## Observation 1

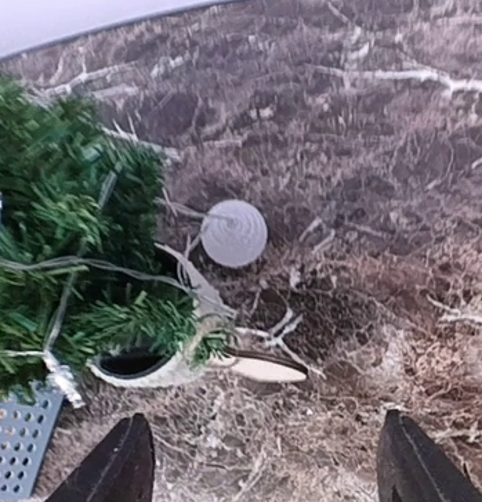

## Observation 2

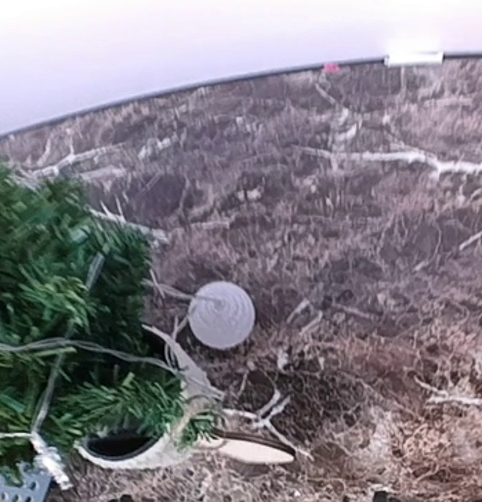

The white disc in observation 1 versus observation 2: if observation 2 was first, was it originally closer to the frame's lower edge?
yes
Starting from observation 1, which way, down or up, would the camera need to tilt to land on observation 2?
up
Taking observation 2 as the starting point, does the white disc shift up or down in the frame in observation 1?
up
